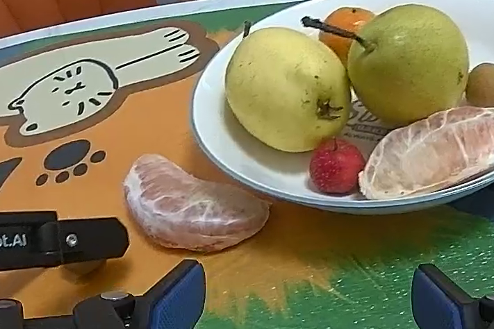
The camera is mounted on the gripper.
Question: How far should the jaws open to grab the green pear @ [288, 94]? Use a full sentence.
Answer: The physical width of the green pear @ [288, 94] comes out to 66mm.

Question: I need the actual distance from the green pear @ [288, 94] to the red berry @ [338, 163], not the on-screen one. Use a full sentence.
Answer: The vector from the green pear @ [288, 94] to the red berry @ [338, 163] has a length of 39mm.

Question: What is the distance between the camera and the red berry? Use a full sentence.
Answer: The z-distance from the camera to the red berry is 236mm.

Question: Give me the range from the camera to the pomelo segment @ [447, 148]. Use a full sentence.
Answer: In camera coordinates, the pomelo segment @ [447, 148] has a depth of 221mm.

